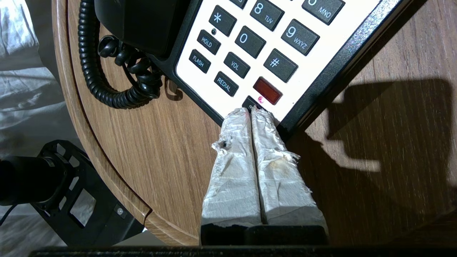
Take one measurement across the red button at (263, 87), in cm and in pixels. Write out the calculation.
Actual span ≈ 1.5 cm
Endpoints: (256, 81), (278, 100)
Span in pixels = √((278 - 256)² + (100 - 81)²) = 29 px
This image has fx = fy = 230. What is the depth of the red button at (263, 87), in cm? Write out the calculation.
Distance from the camera = focal length × actual span / span in pixels = 230 × 1.5 / 29 = 11.9 cm
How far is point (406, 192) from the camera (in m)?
0.125
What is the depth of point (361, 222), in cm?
14.1
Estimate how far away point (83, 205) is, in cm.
44.3
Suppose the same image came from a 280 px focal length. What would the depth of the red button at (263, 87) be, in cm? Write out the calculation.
Distance from the camera = focal length × actual span / span in pixels = 280 × 1.5 / 29 = 14.5 cm
